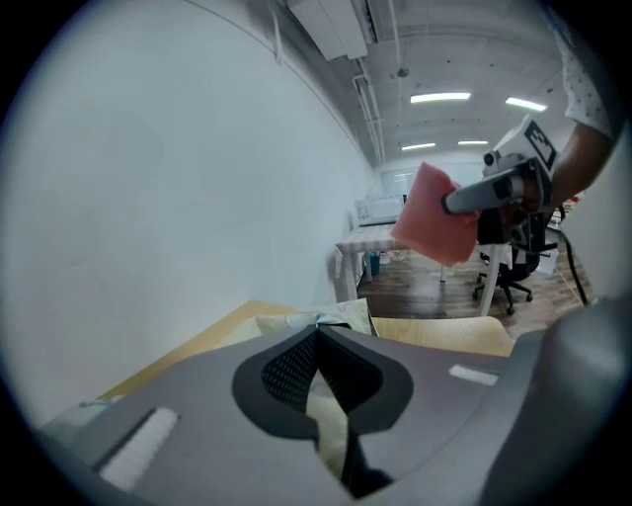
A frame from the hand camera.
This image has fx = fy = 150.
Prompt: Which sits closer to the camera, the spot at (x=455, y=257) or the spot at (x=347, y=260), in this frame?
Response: I'd say the spot at (x=455, y=257).

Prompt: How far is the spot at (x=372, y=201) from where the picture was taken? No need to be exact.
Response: About 126cm.

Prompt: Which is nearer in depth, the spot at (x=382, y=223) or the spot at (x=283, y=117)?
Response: That's the spot at (x=283, y=117).

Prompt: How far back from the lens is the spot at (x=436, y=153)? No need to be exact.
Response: About 371cm from the camera.

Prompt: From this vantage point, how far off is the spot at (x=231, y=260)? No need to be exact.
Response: 40cm from the camera.

